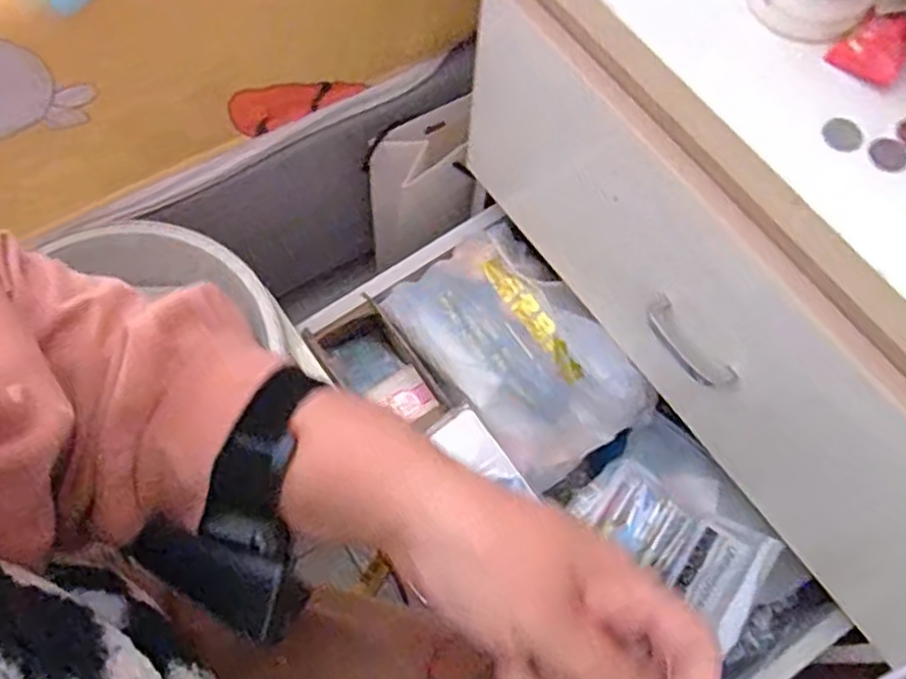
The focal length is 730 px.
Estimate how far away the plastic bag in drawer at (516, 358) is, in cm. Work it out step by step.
Endpoints: (436, 260), (599, 450)
True size: about 20.4 cm
Size in pixels = sqrt((599 - 436)^2 + (450 - 260)^2) = 250 px
Distance = focal length * true size / size in pixels = 730 * 20.4 / 250 = 59.6 cm
